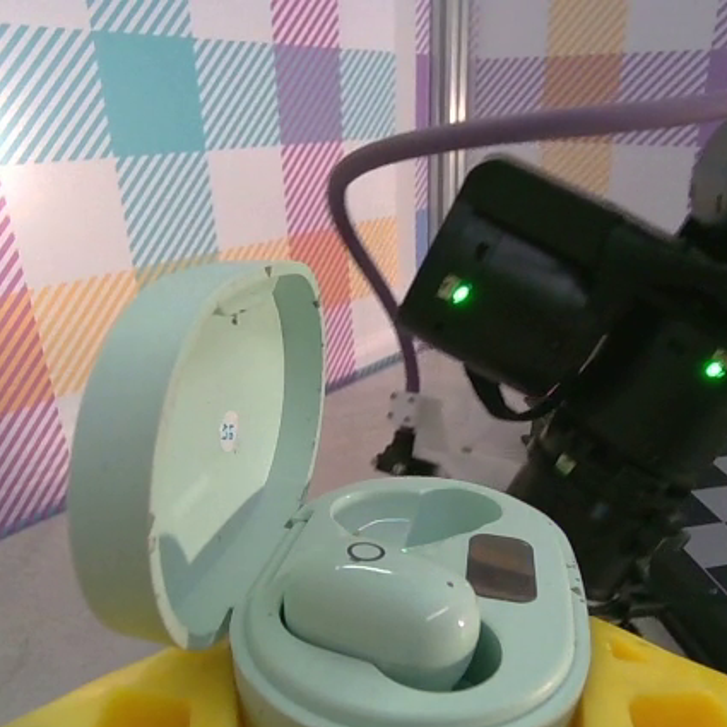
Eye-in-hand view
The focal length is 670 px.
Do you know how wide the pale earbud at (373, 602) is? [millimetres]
Approximately 12 millimetres
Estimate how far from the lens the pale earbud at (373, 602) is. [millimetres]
Approximately 66 millimetres
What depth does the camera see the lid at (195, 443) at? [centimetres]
Approximately 8.1 centimetres
